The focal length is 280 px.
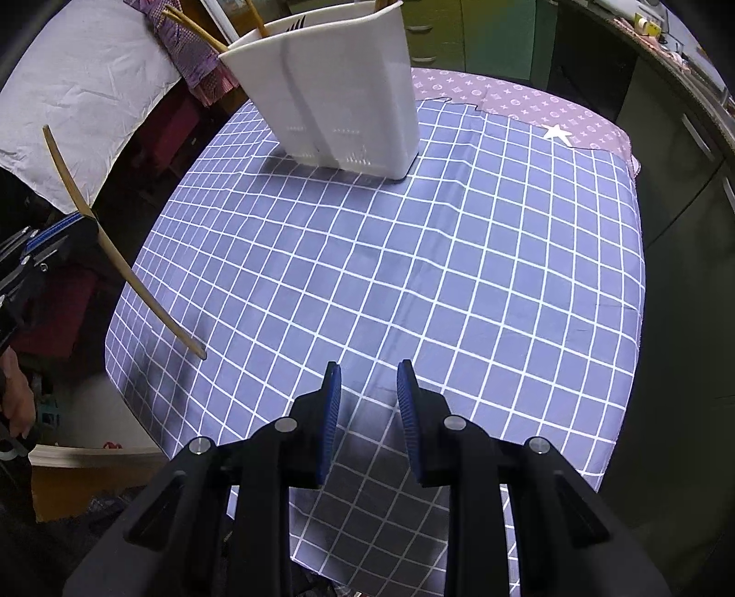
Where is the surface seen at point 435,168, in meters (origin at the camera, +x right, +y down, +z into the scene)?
(0.065, -0.125, 0.236)

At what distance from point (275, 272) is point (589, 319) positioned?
0.871 feet

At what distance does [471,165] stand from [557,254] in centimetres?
11.4

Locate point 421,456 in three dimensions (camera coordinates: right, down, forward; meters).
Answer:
(0.016, 0.044, 0.071)

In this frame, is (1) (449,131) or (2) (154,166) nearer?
(1) (449,131)

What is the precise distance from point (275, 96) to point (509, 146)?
0.23 meters

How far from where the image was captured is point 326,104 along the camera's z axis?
17.4 centimetres

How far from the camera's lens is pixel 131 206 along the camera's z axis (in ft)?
3.77

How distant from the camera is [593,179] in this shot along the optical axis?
0.640 feet

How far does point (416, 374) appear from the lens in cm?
18.9

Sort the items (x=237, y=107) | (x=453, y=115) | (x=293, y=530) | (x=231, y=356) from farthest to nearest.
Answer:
1. (x=237, y=107)
2. (x=453, y=115)
3. (x=231, y=356)
4. (x=293, y=530)

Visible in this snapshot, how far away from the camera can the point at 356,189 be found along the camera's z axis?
24.7 cm

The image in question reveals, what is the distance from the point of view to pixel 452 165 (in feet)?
0.76

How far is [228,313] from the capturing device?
242 millimetres

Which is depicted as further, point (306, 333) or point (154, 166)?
point (154, 166)

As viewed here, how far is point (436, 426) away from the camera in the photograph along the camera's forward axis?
8.1 cm

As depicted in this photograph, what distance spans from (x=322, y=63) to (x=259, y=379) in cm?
24.0

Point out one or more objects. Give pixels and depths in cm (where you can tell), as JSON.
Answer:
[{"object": "white sheet", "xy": [83, 92]}, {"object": "table", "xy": [414, 276], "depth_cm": 21.0}, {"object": "purple patterned strip", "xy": [528, 101], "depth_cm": 24.2}]
